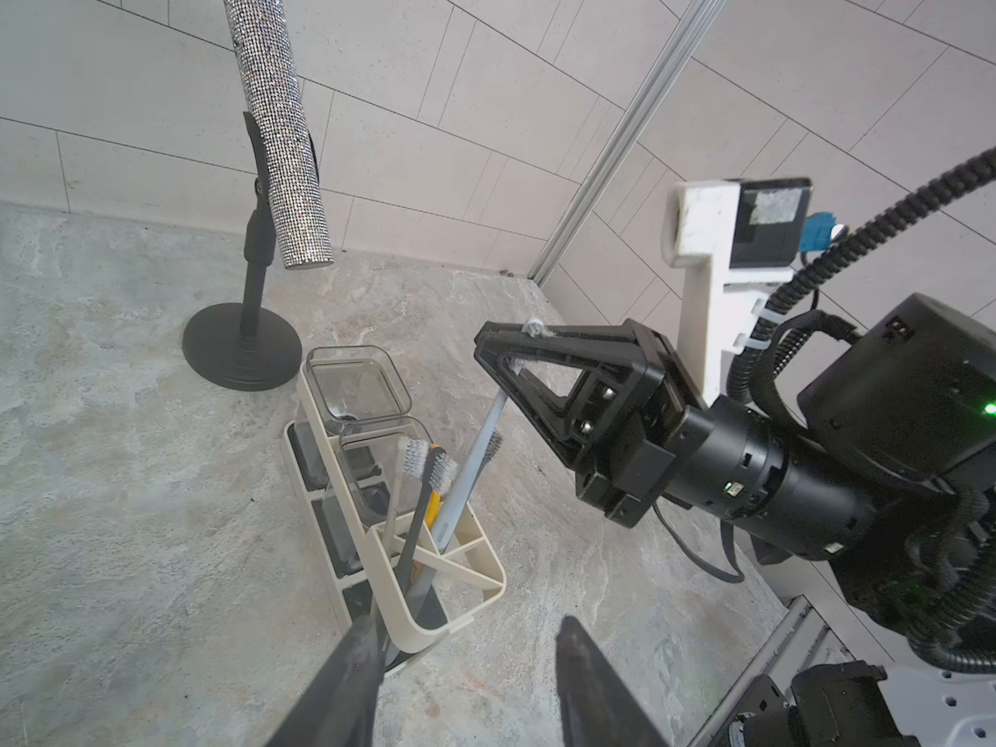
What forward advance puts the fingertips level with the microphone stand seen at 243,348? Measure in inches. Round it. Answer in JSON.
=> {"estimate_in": 13}
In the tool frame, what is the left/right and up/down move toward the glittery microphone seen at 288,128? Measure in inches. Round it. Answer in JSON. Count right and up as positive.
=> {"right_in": -5, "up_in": 4}
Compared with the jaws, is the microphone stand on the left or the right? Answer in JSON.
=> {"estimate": "left"}
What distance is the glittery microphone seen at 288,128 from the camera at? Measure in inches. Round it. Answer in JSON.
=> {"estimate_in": 12}
